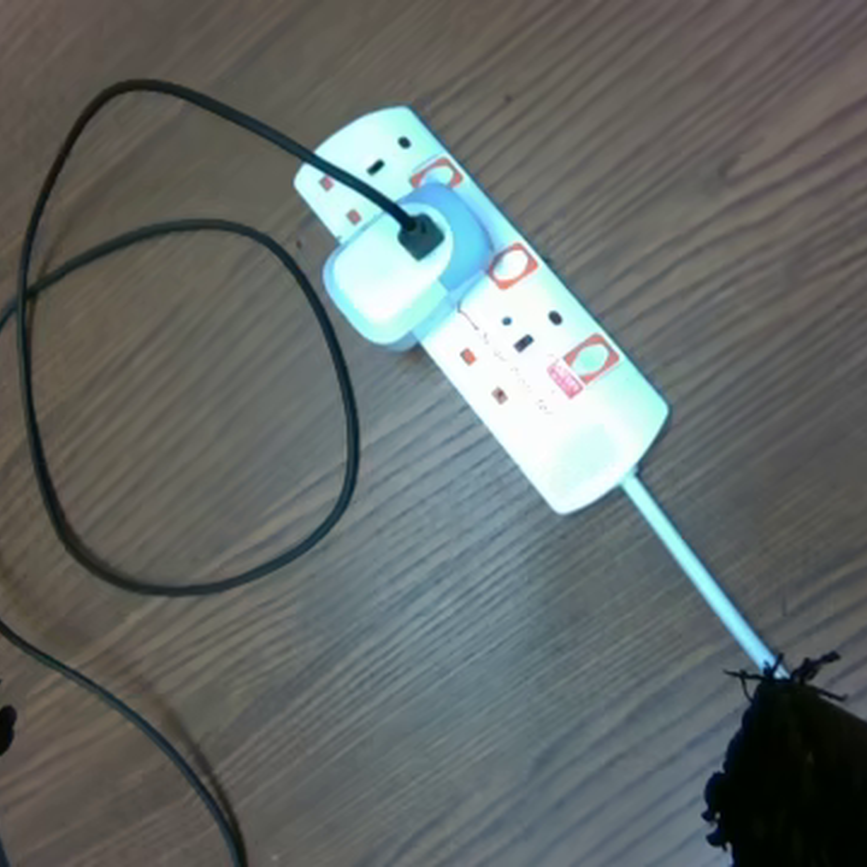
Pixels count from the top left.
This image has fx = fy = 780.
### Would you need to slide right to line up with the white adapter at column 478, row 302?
yes

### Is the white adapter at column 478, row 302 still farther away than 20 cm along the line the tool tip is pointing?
yes

